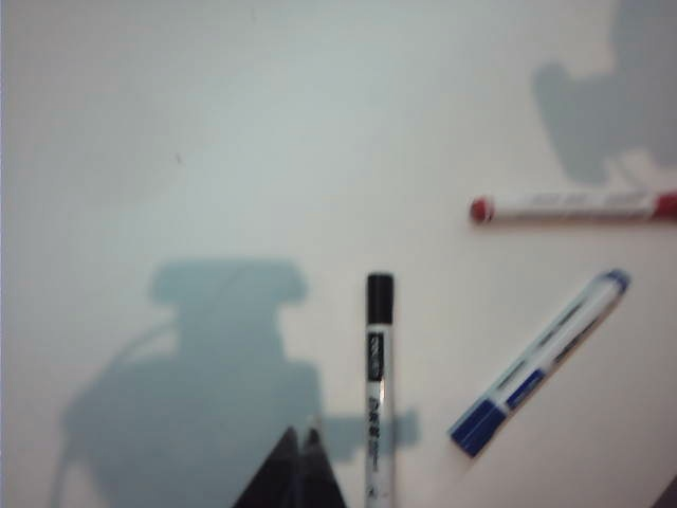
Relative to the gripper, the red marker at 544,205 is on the right.
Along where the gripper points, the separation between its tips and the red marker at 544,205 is 0.232m.
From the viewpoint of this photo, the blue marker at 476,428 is 0.274m away.
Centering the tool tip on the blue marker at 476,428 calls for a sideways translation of 0.081m to the right.
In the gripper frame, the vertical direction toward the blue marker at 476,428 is down.
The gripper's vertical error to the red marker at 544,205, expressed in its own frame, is 0.047m down.
